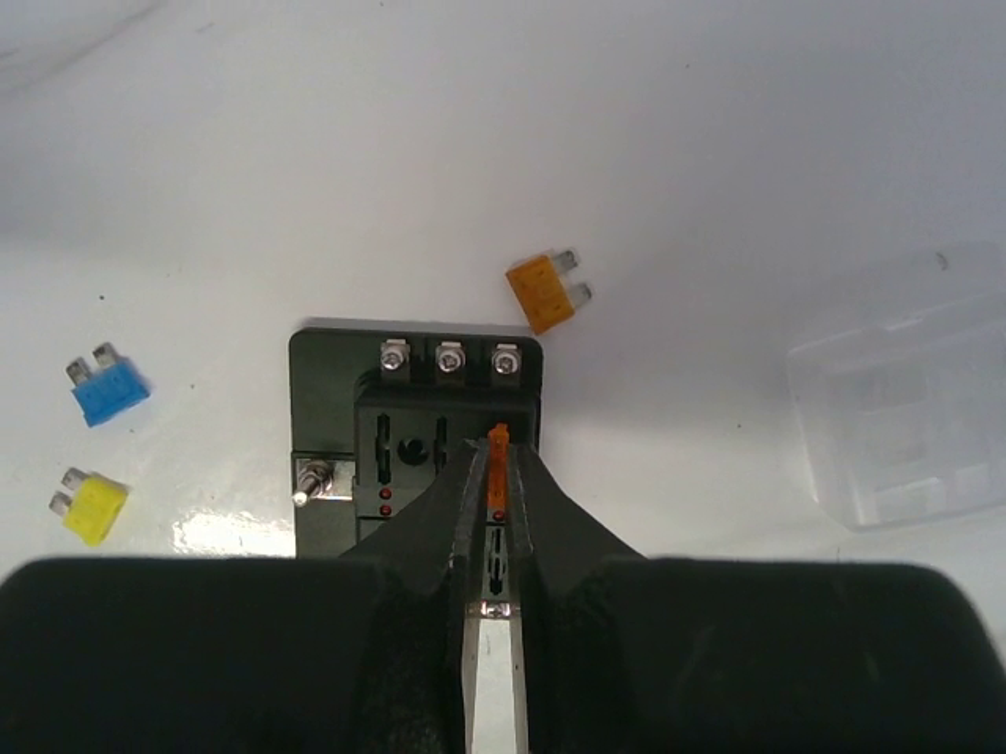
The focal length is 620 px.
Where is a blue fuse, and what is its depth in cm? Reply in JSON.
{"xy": [106, 391], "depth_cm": 17.7}
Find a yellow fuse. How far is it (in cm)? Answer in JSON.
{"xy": [88, 514], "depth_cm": 18.5}
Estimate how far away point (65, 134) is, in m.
0.163
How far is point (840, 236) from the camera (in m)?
0.162
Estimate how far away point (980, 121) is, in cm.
15.4
